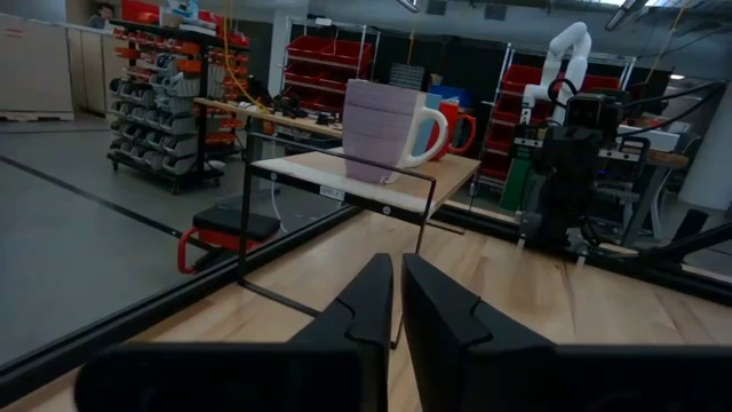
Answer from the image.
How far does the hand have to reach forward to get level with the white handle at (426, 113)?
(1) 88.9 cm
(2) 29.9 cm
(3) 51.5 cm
2
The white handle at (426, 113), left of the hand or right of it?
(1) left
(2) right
2
